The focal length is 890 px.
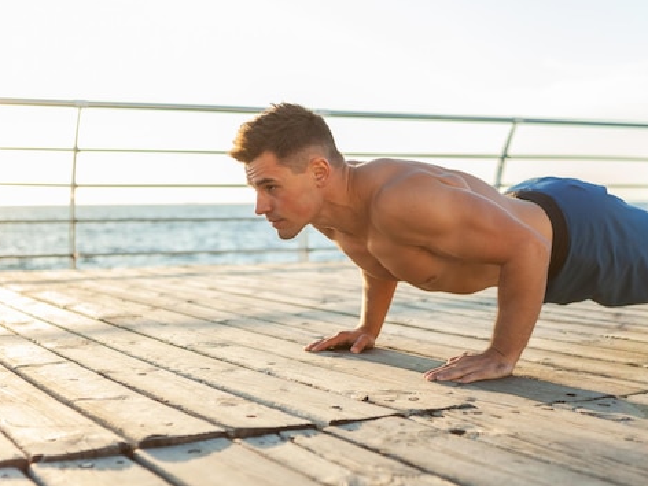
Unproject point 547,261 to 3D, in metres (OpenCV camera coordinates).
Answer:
(0.61, 0.05, 2.42)

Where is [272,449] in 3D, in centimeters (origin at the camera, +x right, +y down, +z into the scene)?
(-9, 37, 160)

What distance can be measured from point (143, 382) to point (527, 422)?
0.96 meters

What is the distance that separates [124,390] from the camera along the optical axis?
6.94ft

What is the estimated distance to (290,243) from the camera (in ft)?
155

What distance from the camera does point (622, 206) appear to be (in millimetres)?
2925

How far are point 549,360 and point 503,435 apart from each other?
3.29ft

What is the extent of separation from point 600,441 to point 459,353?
109cm

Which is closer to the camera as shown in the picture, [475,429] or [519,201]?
[475,429]

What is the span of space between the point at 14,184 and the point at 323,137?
147 inches

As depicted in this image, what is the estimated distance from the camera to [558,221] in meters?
2.76

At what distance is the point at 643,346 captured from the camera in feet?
9.60

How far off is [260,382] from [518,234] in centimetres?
79

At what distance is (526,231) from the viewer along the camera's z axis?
2383 mm

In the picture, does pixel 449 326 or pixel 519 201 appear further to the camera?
pixel 449 326

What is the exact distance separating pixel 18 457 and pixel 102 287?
3.47 m

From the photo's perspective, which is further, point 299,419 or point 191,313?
point 191,313

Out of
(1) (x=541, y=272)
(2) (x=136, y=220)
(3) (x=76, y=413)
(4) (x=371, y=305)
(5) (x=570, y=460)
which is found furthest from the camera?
(2) (x=136, y=220)

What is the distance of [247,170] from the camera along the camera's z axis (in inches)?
101

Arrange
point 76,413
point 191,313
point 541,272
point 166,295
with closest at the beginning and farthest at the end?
point 76,413 → point 541,272 → point 191,313 → point 166,295

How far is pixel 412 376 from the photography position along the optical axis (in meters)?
2.36

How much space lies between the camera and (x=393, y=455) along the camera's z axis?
1558mm

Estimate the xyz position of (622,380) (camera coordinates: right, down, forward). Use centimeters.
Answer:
(78, 36, 234)
